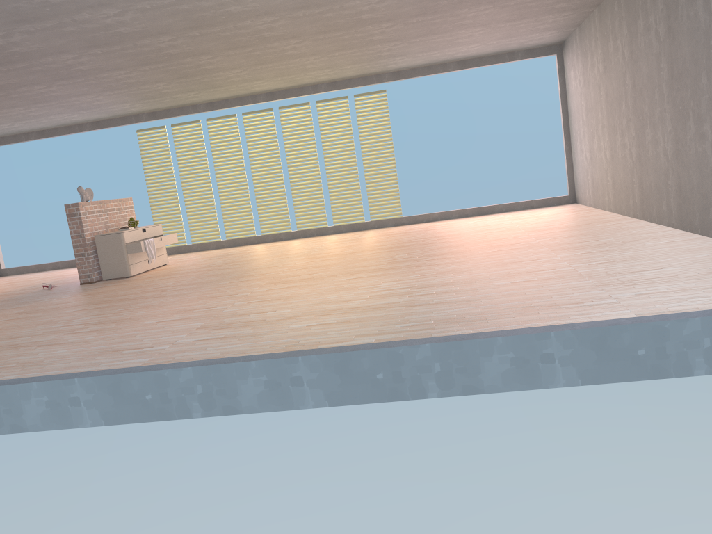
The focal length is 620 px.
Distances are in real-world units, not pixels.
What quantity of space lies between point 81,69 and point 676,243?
20.5ft

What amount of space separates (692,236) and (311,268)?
11.6 feet

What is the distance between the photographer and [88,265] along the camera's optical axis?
8.01 m

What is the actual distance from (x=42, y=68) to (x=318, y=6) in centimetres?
311

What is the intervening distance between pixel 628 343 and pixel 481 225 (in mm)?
6080

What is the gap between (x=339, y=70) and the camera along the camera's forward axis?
9.12 meters

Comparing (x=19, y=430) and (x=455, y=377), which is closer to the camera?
(x=455, y=377)

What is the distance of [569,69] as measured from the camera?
9218mm

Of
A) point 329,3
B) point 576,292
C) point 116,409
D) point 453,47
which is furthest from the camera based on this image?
point 453,47

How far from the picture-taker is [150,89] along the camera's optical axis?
8522mm

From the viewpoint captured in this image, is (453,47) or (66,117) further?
(66,117)

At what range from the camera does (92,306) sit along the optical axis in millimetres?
5975

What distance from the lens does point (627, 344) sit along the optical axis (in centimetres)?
245

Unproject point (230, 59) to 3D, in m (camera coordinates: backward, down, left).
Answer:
(-7.37, -2.48, 1.50)

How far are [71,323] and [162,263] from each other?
3920mm

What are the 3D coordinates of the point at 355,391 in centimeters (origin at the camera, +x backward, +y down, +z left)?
(-263, 53, 0)

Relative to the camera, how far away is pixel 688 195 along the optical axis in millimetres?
5304

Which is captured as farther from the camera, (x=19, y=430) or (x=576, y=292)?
(x=576, y=292)

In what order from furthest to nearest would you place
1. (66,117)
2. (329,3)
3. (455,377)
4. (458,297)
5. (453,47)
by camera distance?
(66,117) → (453,47) → (329,3) → (458,297) → (455,377)

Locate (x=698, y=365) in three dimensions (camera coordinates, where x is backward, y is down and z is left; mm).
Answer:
(-2427, 387, -1348)

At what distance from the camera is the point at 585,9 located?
24.2 feet

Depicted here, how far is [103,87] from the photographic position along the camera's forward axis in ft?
26.1

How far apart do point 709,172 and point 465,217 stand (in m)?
5.38
